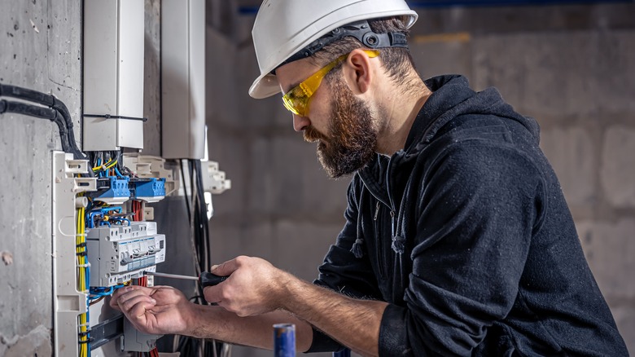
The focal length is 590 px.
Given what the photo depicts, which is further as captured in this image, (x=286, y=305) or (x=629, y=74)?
(x=629, y=74)

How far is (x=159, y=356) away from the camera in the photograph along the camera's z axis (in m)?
1.60

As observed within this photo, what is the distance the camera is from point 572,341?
3.70 feet

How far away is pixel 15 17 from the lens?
3.53ft

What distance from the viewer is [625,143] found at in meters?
2.98

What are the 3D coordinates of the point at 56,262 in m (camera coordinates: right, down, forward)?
(-0.53, 0.17, 1.20)

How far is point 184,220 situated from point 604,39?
2342 millimetres

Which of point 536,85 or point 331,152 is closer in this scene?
point 331,152

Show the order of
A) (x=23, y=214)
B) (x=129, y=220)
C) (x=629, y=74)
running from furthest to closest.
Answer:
1. (x=629, y=74)
2. (x=129, y=220)
3. (x=23, y=214)

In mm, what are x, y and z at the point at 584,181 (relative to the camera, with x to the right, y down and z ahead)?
(1341, 14, 2990)

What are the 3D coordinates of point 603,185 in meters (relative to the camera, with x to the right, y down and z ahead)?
(1.44, 0.03, 2.98)

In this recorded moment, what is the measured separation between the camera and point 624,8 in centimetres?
301

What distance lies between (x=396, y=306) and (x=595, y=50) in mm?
2352

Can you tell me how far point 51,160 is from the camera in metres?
1.19

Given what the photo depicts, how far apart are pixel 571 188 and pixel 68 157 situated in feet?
8.30

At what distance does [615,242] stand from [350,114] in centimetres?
222

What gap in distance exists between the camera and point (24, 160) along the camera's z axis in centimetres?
110

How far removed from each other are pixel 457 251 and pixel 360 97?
1.41 feet

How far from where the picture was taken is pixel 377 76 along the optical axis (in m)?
1.32

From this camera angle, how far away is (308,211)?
3.19 metres

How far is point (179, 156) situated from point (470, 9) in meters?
2.00

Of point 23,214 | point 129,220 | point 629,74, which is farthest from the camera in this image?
point 629,74
